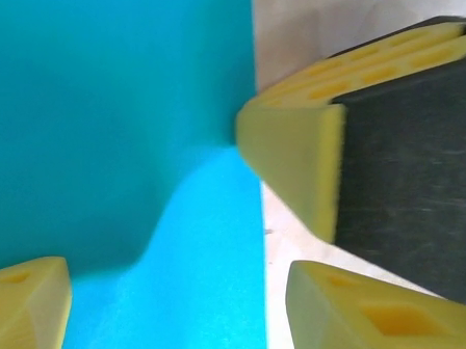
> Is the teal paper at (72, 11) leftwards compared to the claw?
yes
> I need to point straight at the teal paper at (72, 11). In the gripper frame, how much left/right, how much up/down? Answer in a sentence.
It's 2.4 cm left and 5.5 cm up in the gripper's frame.
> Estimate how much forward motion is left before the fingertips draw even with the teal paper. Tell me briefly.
Around 2.6 cm to go.
